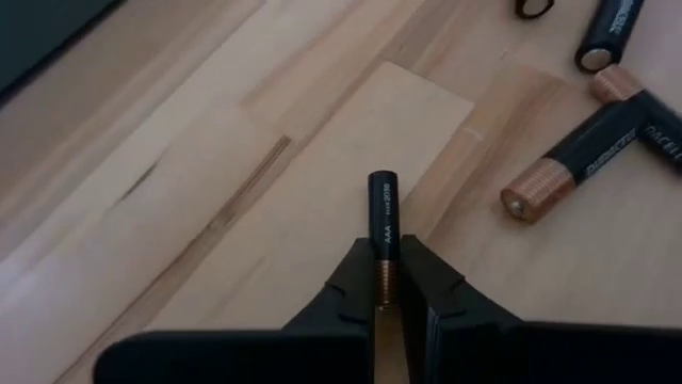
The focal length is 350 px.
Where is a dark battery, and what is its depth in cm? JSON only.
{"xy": [614, 19], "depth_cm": 11.7}
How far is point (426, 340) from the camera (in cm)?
6.4
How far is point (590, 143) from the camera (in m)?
0.10
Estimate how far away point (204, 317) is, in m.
0.11
